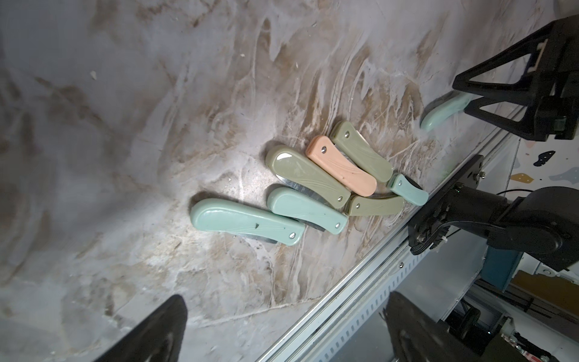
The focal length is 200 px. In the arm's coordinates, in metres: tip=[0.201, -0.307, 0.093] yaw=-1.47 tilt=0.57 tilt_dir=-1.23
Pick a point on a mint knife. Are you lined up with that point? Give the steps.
Mint knife: pixel (216, 214)
Going straight down, the gripper lands at: (236, 232)
Gap right in the picture: about -0.013 m
Gap up in the picture: about 0.017 m
Picture right, in the arm's axes = (cos(yaw), sin(yaw)) = (cos(-1.47), sin(-1.47)) = (0.101, -0.995)
Picture up, in the arm's axes = (-sin(yaw), cos(yaw)) = (0.995, 0.101)
Move = gap right * picture right + gap up * picture up = -0.013 * (0.101, -0.995) + 0.017 * (0.995, 0.101) = (0.016, 0.015) m
Target = tip + move = (0.201, -0.307) + (0.016, 0.015) = (0.217, -0.292) m
Length of the move = sqrt(0.016^2 + 0.015^2) = 0.022 m
Lined up (within 0.02 m)? 0.022 >= 0.02, so no
